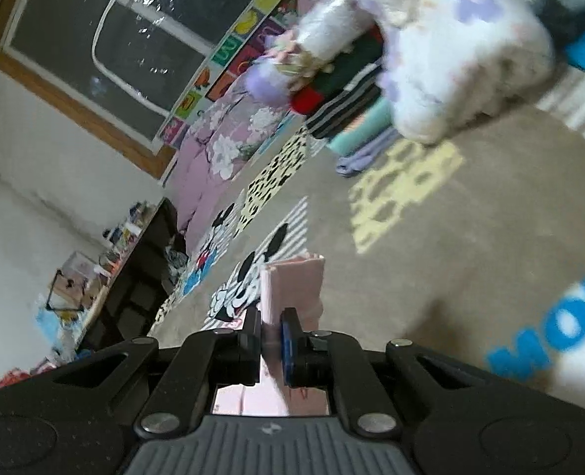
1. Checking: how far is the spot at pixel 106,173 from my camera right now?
1966 millimetres.
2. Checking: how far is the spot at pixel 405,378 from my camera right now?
74 millimetres.
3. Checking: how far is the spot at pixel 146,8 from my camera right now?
1459 millimetres.
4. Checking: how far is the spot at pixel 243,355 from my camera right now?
93 millimetres.
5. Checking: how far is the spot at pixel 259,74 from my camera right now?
406 millimetres.
